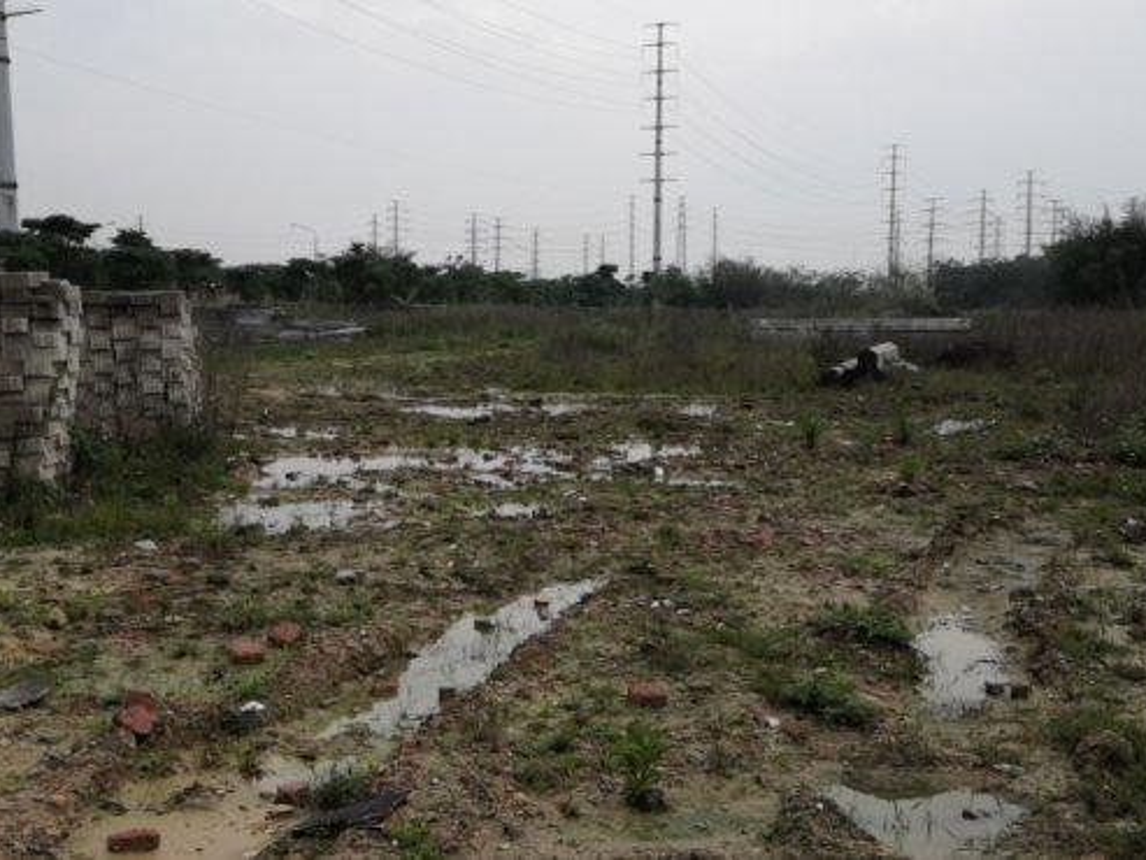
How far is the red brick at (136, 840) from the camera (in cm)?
365.4
